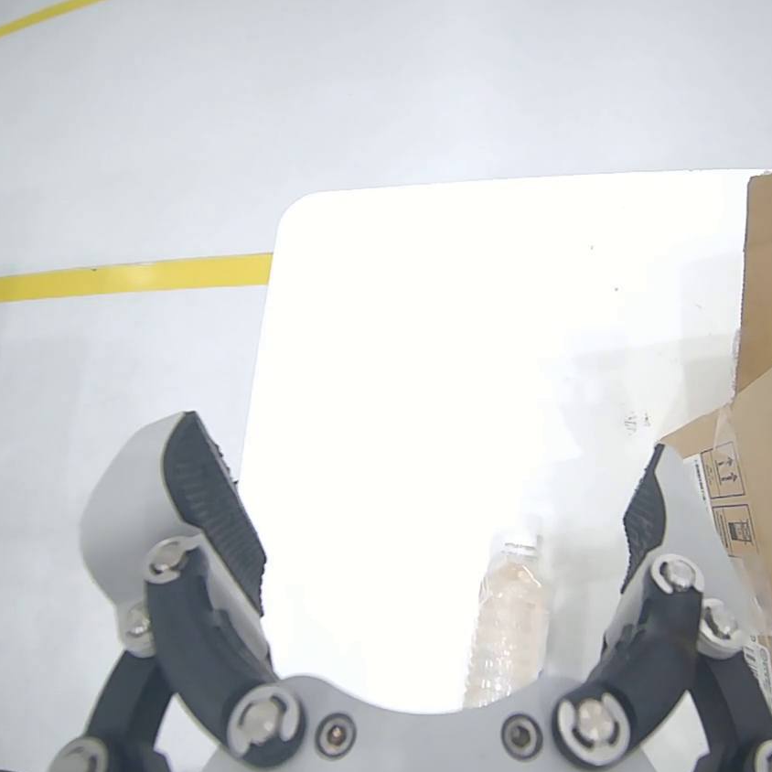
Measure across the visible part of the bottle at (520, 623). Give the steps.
Physical size ≈ 6.6 cm
Endpoints: (476, 617), (548, 628)
Apparent size = √((548 − 476)² + (628 − 617)²) = 73 px
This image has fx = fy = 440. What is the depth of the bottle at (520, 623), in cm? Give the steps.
Depth = focal length × physical size / apparent size = 440 × 6.6 / 73 = 39.8 cm
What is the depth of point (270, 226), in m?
1.272
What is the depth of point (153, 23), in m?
1.557
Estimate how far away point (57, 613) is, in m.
1.145
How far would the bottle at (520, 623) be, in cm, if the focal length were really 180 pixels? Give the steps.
Depth = focal length × physical size / apparent size = 180 × 6.6 / 73 = 16.3 cm
